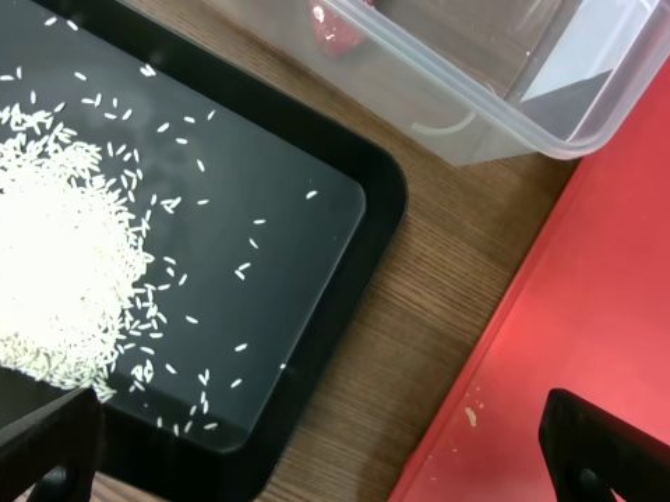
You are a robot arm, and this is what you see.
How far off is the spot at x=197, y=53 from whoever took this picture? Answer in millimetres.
Roughly 208 millimeters.
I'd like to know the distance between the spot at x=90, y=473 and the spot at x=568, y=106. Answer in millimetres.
Roughly 205 millimeters.
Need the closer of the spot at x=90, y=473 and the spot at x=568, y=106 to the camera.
The spot at x=90, y=473.
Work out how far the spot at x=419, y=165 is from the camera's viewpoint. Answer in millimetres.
Roughly 258 millimeters.
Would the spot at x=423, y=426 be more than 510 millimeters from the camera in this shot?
No.
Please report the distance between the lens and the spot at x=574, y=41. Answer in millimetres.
Roughly 229 millimeters.
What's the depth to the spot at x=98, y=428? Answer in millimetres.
Roughly 95 millimeters.
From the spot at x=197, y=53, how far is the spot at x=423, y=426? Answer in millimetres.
Roughly 231 millimeters.
